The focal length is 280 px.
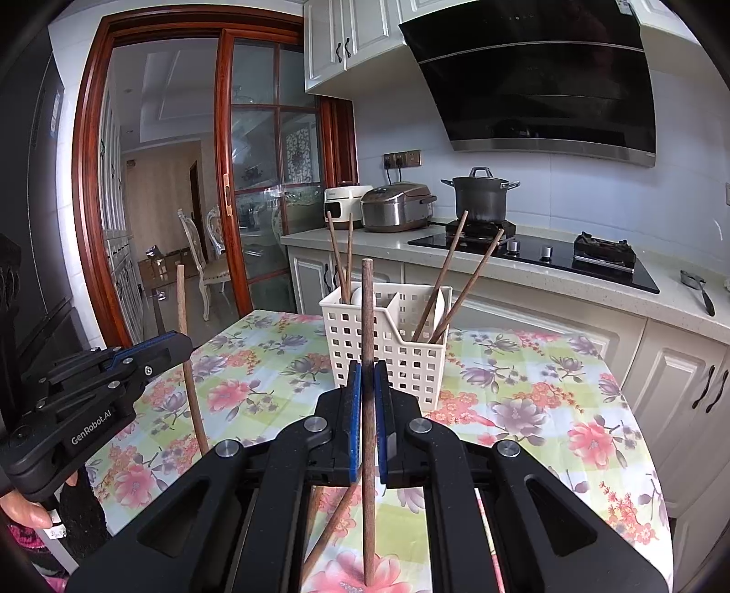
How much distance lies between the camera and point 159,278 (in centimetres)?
428.5

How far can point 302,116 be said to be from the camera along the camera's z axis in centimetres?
142.9

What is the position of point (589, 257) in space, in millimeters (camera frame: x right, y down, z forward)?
(648, -129, 625)

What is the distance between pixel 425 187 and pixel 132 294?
273.4cm

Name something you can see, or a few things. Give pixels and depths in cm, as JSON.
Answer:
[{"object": "darker chopstick", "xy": [367, 310], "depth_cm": 13.6}]

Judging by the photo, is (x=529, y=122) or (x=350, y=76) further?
(x=350, y=76)

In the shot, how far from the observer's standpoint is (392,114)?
133.2 cm

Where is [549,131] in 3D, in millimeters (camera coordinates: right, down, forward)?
(677, -631, 738)

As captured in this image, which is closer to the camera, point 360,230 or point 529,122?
point 529,122

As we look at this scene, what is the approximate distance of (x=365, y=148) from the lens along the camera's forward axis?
1558mm

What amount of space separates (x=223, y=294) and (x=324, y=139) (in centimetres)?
233.8

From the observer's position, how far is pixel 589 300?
1.595ft

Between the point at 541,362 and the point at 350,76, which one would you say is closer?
the point at 541,362

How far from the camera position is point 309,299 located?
1415 mm

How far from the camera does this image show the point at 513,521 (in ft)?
0.137

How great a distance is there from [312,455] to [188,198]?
6.184m

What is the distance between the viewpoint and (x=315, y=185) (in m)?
1.655

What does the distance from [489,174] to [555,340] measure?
0.643 metres
